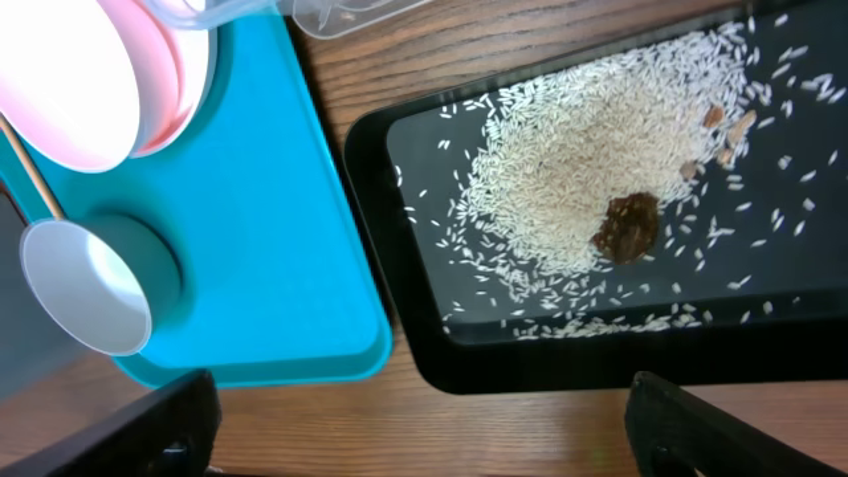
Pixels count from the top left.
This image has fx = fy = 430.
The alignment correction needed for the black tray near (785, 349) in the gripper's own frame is 0.203 metres right and 0.085 metres down.
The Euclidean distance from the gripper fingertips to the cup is 0.396 metres.
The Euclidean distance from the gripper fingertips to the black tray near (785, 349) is 0.251 metres.
